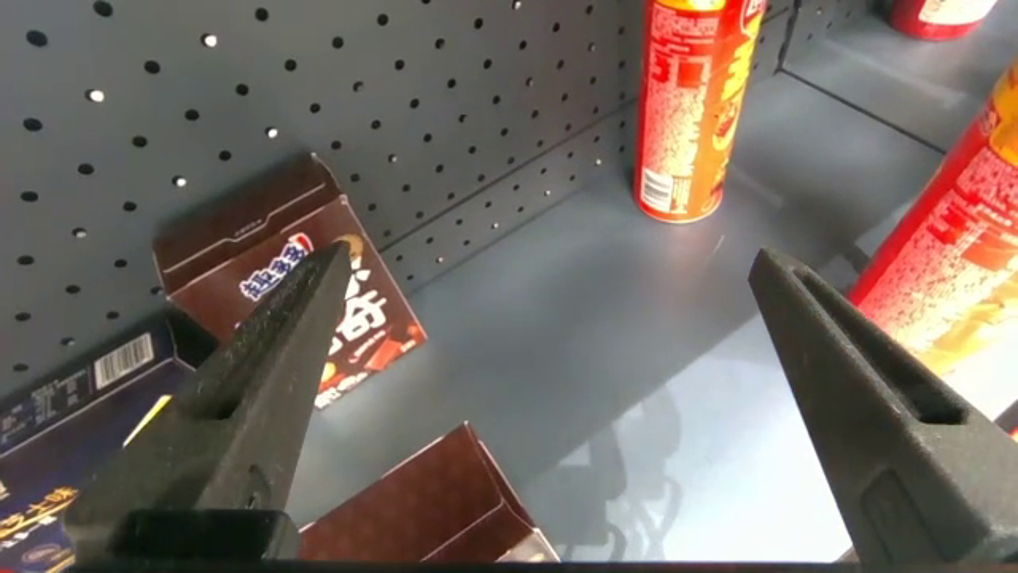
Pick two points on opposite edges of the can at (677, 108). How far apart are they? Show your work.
True span ≈ 5.9 cm
Edges: (641, 106), (739, 112)
Span in the image = sqrt((739 - 641)^2 + (112 - 106)^2) = 98 px
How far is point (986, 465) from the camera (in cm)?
6.9
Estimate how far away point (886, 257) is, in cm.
25.6
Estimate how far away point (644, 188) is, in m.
0.380
